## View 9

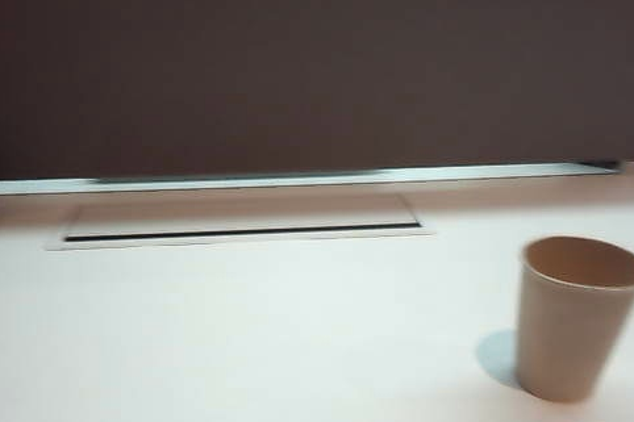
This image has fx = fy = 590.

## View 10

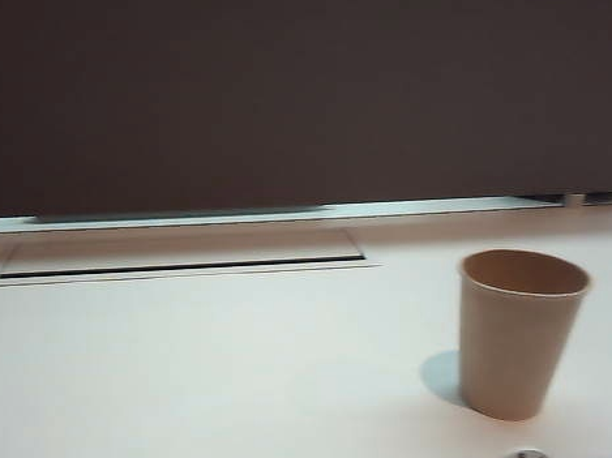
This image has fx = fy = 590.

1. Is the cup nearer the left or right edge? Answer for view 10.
Right.
